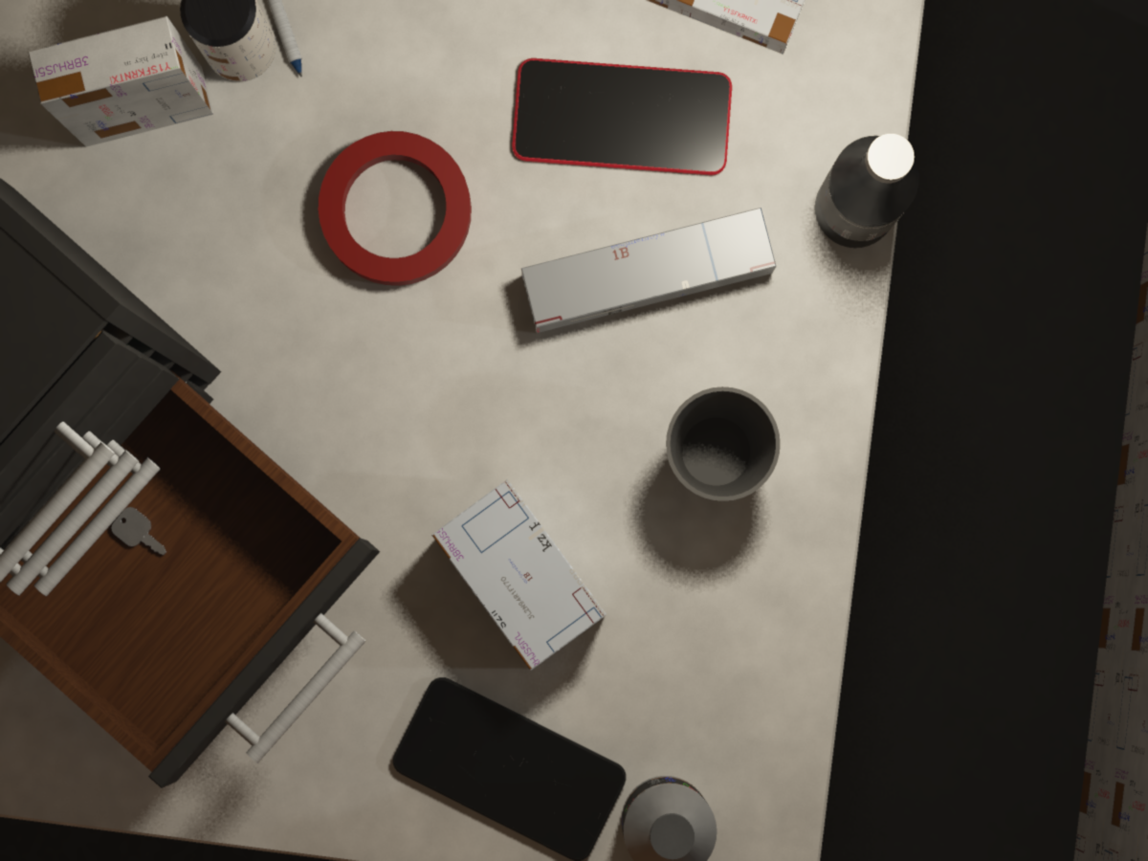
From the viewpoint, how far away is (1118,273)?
2.84 m

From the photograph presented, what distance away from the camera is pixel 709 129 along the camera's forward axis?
202.9 cm

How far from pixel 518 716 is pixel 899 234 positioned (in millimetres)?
1009

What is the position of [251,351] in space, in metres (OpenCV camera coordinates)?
(-0.238, -0.058, 2.027)

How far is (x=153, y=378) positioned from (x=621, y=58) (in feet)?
1.57

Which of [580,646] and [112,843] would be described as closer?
[580,646]

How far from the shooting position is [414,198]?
203.4cm

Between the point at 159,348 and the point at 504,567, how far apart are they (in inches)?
12.48

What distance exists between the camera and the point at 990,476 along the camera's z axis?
2.83 meters

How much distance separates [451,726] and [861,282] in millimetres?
443

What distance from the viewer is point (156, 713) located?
1.91 metres

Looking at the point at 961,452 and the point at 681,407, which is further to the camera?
the point at 961,452

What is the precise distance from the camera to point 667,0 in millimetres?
2016

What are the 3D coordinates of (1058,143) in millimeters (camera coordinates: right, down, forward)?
(501, -297, 2849)

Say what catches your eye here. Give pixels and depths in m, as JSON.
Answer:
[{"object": "phone", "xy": [622, 117], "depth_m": 2.029}]

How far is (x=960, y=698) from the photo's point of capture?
9.228ft

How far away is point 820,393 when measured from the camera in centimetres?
202.4

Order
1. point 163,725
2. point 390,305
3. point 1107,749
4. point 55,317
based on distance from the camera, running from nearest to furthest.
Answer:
point 55,317 < point 163,725 < point 390,305 < point 1107,749
